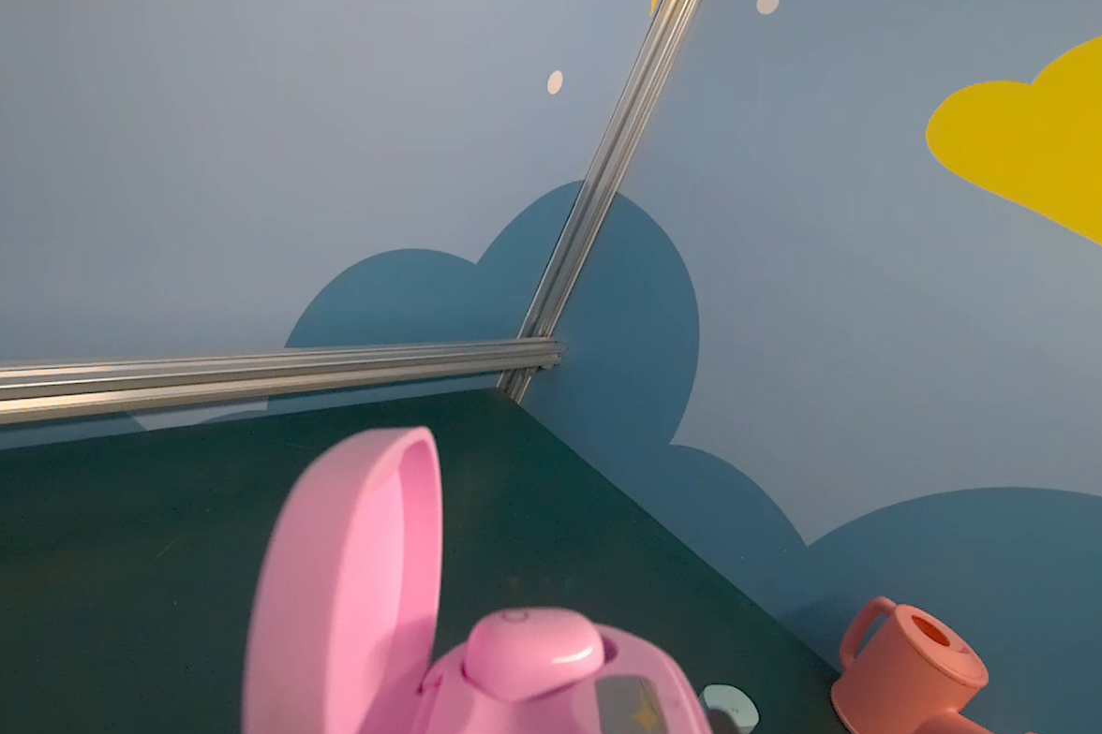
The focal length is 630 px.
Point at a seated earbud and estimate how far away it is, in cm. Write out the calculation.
Pixel: (531, 651)
Edges: (464, 670), (596, 630)
Span in pixels = √((596 - 464)² + (670 - 630)²) = 138 px
Physical span ≈ 2.0 cm
Depth = focal length × physical span / span in pixels = 630 × 2.0 / 138 = 9.1 cm
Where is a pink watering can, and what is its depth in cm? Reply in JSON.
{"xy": [906, 686], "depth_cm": 59.1}
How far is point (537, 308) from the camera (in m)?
0.896
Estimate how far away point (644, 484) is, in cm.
85.9
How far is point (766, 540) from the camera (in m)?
0.777
